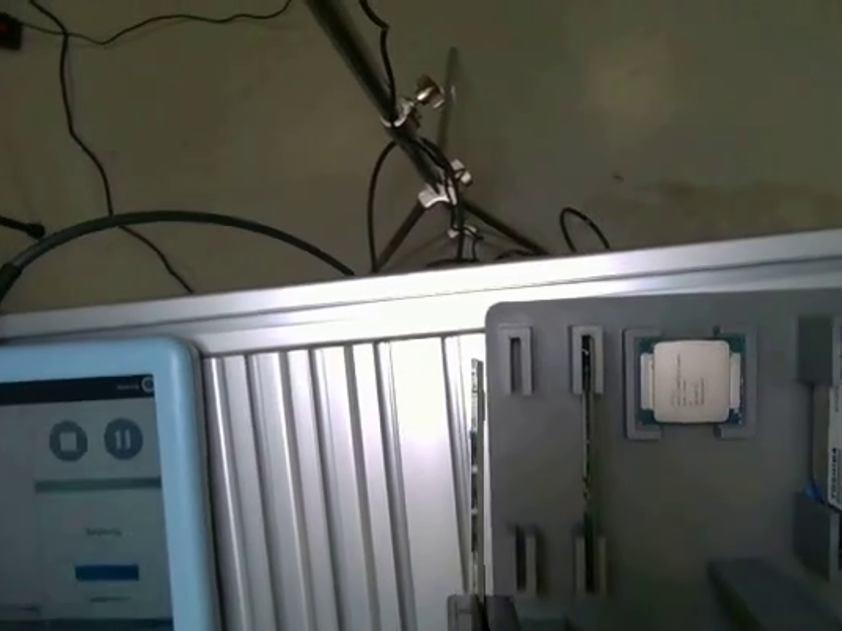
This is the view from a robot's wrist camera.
Set the gripper width for the square processor located at (690, 377): how wide is it, in cm? Round it. Don't use digits.
Five centimetres
Where along the depth axis is the square processor located at (690, 377), counting from the camera, in cm? Round it. Don't use digits.
Thirty-one centimetres
